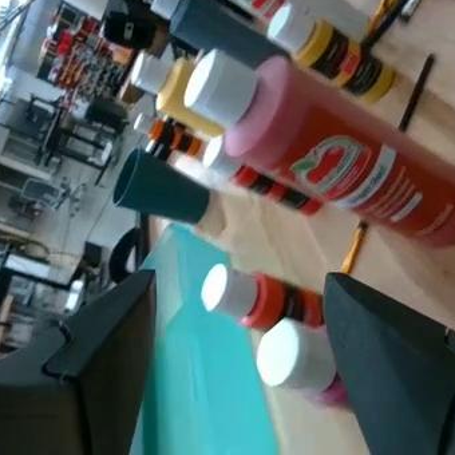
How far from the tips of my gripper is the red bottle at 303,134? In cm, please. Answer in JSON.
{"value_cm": 9.7}
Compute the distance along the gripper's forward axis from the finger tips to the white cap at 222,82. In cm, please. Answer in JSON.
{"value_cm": 9.3}
